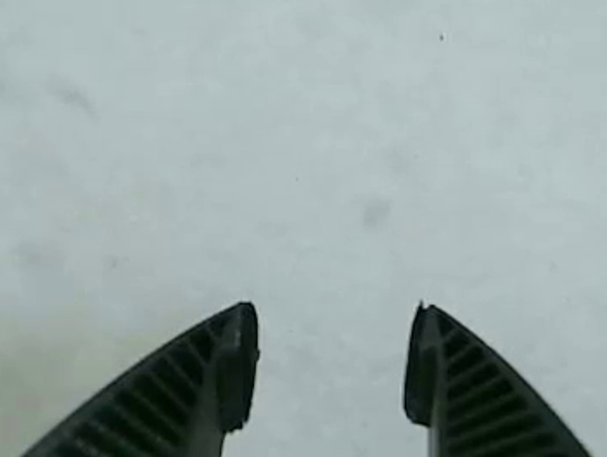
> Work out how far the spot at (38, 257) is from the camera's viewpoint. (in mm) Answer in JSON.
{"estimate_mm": 208}
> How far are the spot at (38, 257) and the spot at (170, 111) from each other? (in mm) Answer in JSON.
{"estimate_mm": 53}
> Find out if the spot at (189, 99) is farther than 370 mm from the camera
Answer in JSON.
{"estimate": false}
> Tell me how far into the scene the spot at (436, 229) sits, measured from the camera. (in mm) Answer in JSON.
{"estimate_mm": 227}
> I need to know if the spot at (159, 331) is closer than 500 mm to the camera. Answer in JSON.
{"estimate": true}
